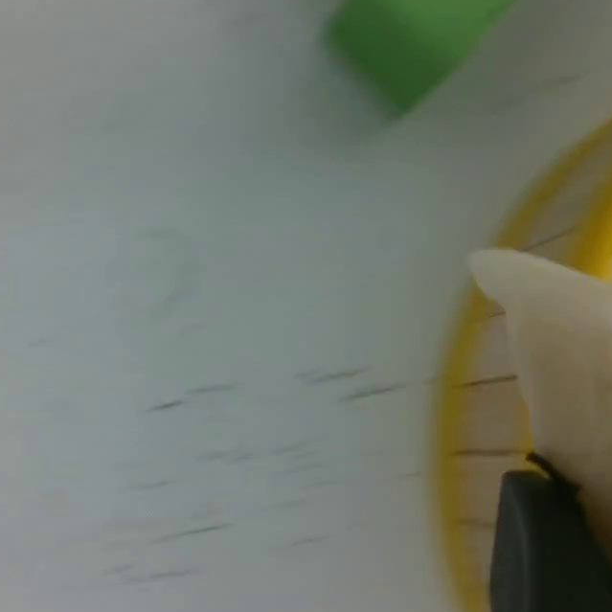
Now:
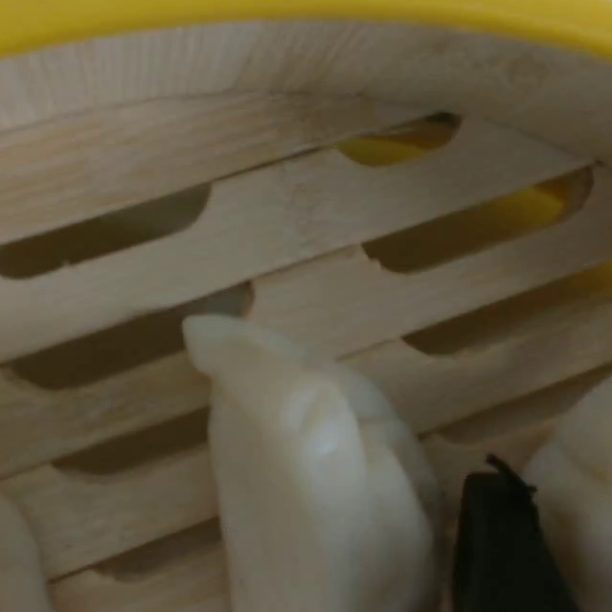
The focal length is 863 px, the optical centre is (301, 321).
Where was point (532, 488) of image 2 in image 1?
on the gripper
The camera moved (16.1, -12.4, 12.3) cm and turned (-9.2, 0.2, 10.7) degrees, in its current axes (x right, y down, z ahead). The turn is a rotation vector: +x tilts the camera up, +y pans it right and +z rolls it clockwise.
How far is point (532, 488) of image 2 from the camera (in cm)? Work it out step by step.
In image 1: it moves with the camera, so can't triangulate
Estimated depth ≈ 11.1 cm
